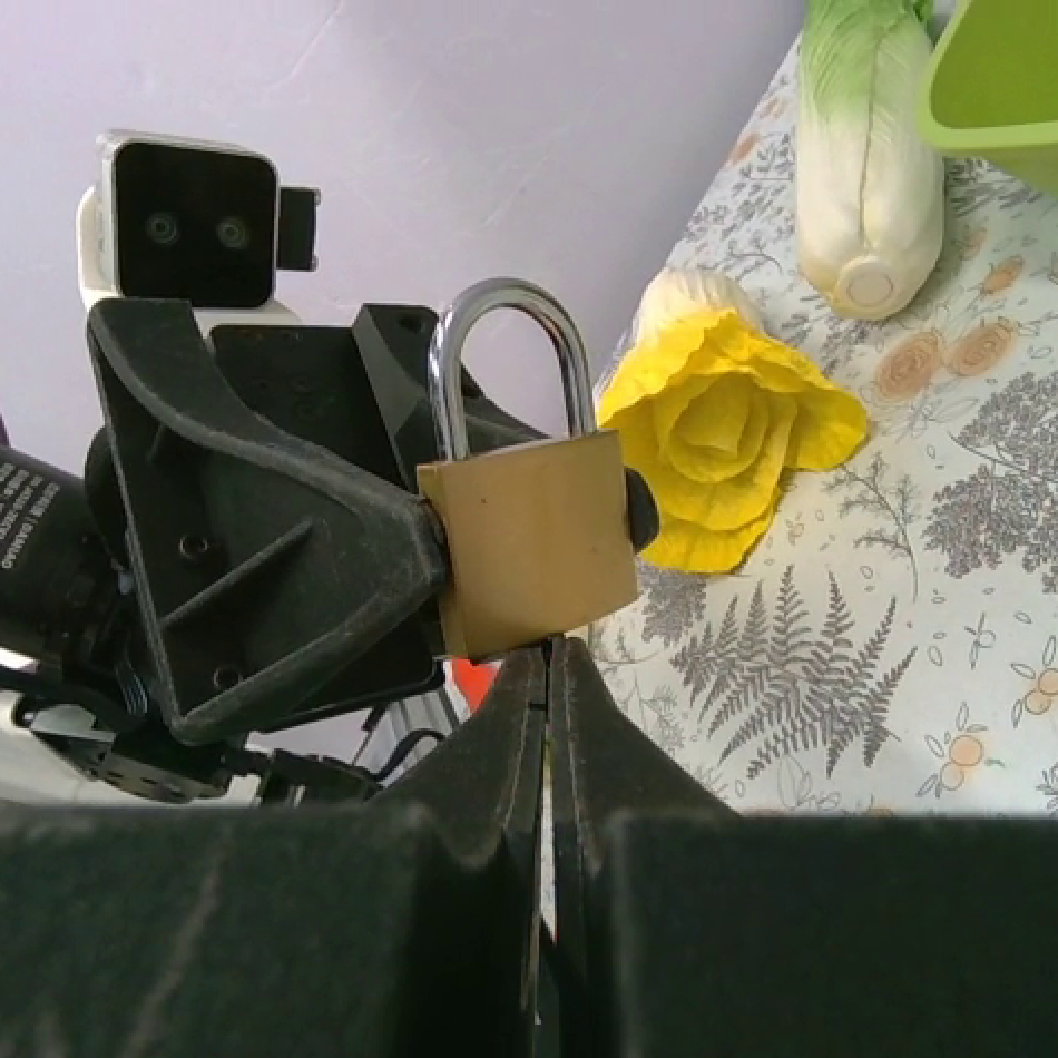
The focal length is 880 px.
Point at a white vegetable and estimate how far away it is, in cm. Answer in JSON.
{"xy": [867, 177], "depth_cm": 40.7}
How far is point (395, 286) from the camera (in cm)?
74.4
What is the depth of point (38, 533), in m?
0.248
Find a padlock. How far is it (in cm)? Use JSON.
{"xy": [531, 513], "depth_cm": 13.8}
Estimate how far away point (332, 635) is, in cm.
14.8
